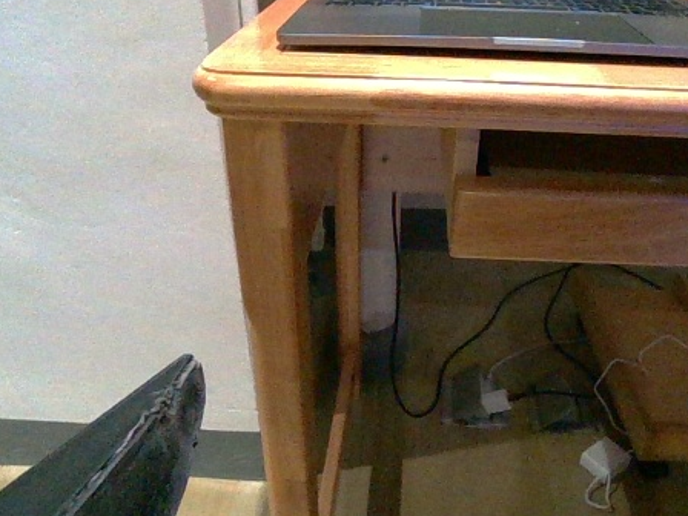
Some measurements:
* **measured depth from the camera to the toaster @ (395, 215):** Not in frame
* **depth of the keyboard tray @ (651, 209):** 33 cm
